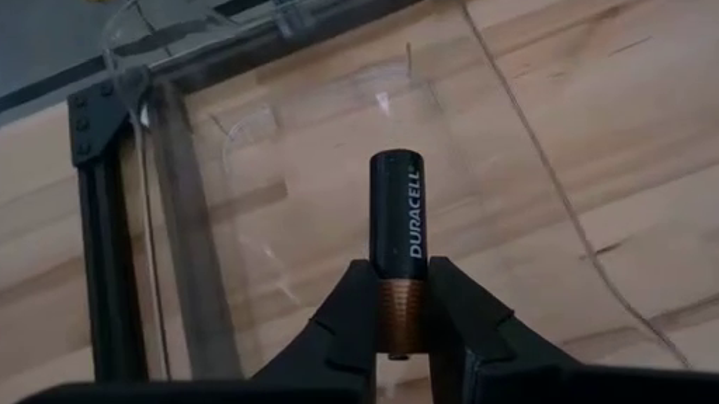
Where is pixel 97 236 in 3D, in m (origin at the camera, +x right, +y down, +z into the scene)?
(-0.161, 0.021, 0.272)

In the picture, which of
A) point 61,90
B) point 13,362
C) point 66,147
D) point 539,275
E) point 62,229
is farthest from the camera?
point 61,90

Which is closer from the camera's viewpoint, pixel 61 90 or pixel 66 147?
pixel 66 147

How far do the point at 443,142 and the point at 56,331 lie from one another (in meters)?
0.27

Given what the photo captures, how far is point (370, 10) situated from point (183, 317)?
0.768 feet

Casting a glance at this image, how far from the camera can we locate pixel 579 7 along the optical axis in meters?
0.30

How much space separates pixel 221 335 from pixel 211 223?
7.0 centimetres

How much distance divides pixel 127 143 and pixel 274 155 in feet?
0.34

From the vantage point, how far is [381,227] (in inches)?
4.08

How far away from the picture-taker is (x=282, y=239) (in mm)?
271

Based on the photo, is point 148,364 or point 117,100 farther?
point 117,100

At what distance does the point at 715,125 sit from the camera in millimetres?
258

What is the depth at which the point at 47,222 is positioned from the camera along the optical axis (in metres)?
0.30

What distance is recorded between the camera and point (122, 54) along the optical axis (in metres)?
0.29

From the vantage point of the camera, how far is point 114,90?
0.30 metres

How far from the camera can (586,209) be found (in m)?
0.25

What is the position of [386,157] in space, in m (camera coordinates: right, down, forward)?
(0.006, -0.011, 0.110)

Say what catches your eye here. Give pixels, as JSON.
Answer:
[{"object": "clear container", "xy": [297, 115]}]
